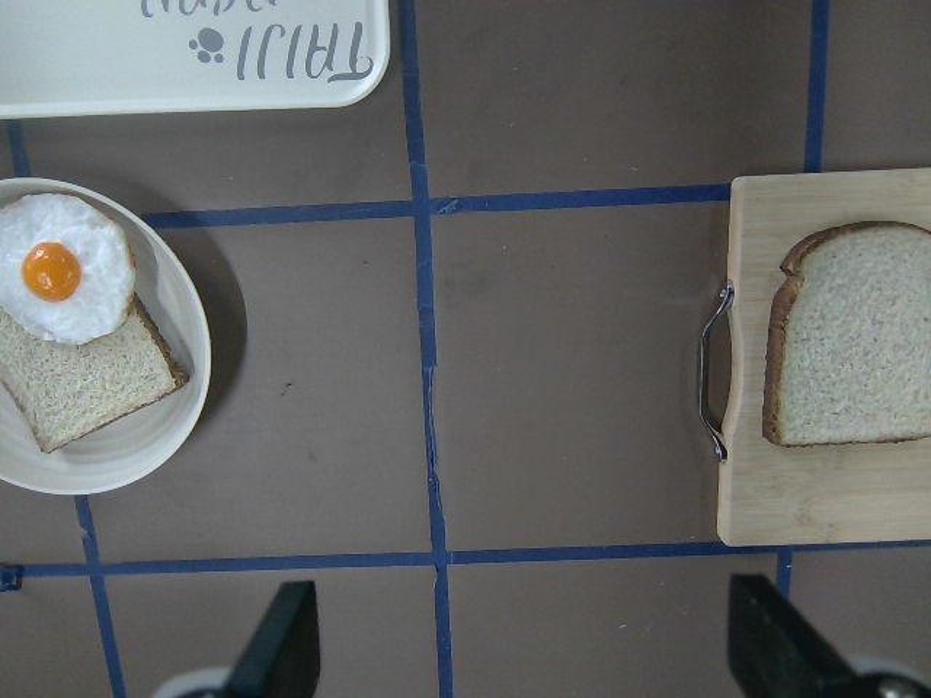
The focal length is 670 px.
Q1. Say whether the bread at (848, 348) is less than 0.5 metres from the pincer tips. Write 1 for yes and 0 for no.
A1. 1

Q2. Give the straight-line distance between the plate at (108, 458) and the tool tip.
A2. 37.8 centimetres

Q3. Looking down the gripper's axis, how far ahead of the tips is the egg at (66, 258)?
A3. 24.5 centimetres

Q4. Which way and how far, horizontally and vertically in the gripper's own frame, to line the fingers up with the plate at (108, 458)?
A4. Left by 25.0 centimetres, then down by 4.0 centimetres

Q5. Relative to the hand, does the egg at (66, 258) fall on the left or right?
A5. Left

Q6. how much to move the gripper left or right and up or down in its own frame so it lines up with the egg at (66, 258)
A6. Left by 25.0 centimetres, then up by 9.0 centimetres

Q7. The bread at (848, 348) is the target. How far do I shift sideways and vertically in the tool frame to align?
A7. Right by 21.6 centimetres, then up by 3.6 centimetres

